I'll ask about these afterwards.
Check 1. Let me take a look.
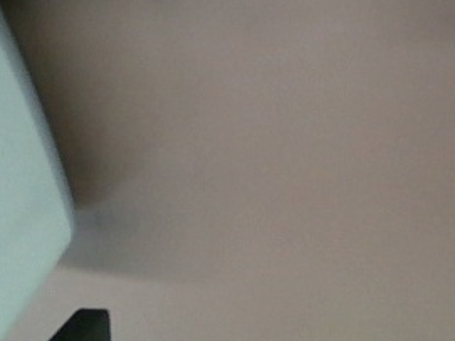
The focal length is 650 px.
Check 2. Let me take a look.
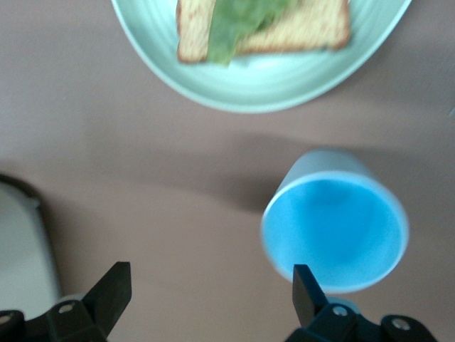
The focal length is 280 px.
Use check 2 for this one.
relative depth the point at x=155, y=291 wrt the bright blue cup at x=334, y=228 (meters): 0.12
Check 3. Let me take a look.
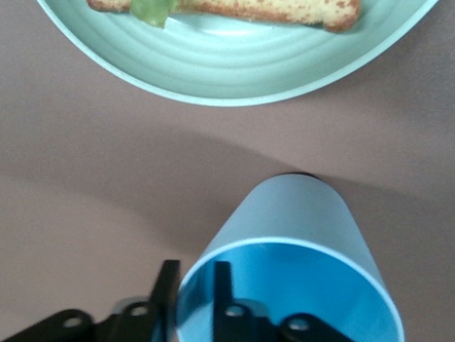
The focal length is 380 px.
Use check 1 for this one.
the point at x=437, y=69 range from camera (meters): 0.30
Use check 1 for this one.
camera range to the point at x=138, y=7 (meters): 0.34
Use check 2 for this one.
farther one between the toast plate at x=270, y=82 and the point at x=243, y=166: point at x=243, y=166
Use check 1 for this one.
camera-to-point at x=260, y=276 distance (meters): 0.46
